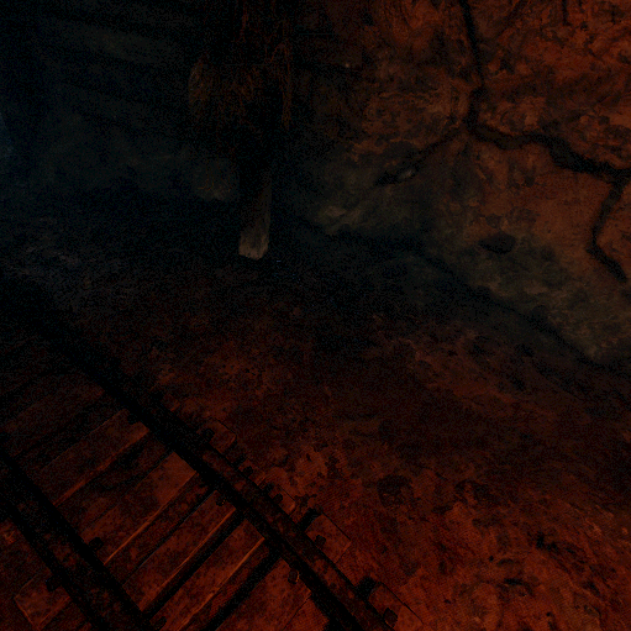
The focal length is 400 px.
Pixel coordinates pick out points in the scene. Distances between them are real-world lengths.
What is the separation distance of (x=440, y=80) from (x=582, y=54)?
89 cm

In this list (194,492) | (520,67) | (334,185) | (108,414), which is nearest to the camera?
(194,492)

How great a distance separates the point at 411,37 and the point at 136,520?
137 inches

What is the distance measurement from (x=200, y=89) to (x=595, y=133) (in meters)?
2.88

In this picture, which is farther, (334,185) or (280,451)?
(334,185)

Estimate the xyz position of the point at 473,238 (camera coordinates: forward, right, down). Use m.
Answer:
(3.74, 1.44, -0.70)

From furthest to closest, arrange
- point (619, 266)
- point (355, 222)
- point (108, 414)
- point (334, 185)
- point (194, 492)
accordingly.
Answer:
point (355, 222)
point (334, 185)
point (619, 266)
point (108, 414)
point (194, 492)

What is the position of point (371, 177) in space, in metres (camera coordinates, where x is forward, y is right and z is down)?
(3.88, 0.52, -1.34)

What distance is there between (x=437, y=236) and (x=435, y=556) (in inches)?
110

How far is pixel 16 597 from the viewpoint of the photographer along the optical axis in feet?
5.18

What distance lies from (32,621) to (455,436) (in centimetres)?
244

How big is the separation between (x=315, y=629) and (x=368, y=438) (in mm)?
1074

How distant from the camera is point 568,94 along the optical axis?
2.89 meters

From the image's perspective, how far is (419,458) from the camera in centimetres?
253

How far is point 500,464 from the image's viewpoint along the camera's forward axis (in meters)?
2.52

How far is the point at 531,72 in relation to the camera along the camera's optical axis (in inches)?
114

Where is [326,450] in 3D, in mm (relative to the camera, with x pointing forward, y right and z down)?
(2515, 61, 856)

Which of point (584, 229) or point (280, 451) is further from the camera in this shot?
point (584, 229)

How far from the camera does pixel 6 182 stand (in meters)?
4.02

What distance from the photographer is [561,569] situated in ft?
6.55

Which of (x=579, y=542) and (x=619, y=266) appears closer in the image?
(x=579, y=542)

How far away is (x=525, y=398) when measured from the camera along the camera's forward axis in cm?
306

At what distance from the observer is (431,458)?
8.38 ft
